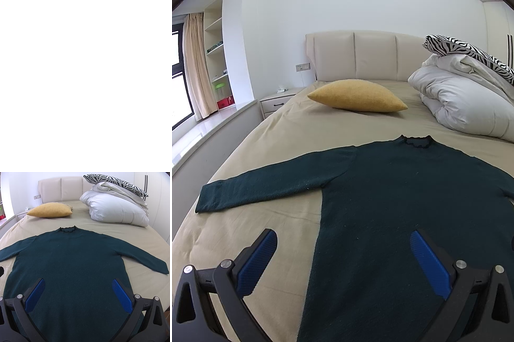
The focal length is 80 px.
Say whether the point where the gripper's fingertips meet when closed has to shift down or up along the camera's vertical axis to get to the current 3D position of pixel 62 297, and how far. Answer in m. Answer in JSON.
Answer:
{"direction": "down", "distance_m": 0.079}

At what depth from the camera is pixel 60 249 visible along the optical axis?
315mm

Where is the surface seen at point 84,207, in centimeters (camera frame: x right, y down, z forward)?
(-0.2, -69.9, 97.4)

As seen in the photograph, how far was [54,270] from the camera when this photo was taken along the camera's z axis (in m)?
0.248

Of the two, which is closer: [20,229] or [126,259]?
[126,259]

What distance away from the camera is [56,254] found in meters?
0.294

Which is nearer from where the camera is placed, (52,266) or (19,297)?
(19,297)

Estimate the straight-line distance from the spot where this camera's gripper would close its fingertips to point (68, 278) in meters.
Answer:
0.123

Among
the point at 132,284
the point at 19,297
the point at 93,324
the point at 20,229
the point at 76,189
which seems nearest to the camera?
the point at 19,297

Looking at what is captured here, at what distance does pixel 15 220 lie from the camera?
1.097 meters

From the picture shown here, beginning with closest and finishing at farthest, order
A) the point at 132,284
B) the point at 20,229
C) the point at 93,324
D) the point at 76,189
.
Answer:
1. the point at 93,324
2. the point at 132,284
3. the point at 20,229
4. the point at 76,189

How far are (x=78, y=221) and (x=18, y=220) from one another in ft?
5.525

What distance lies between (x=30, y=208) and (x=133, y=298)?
7.464ft

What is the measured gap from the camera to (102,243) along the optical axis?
37.3cm

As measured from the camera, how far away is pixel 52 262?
26.7 centimetres

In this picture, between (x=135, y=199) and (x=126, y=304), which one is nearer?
(x=126, y=304)

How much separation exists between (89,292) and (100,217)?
0.528 meters

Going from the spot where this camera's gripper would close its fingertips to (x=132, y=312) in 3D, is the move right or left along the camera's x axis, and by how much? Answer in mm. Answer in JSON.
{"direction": "right", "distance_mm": 52}

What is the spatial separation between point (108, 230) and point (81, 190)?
1.446m

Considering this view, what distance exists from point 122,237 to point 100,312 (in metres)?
0.409

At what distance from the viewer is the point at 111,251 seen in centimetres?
34.1

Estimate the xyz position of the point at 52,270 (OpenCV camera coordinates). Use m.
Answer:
(-0.107, 0.044, 0.249)

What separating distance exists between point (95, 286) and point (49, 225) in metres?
0.482

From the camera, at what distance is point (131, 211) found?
1.622ft

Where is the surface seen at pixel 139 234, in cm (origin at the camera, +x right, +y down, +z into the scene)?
(43.7, -17.6, 51.3)

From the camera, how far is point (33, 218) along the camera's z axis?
2.019 feet

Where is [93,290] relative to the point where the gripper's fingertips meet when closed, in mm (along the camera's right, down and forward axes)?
(35, 64, 97)
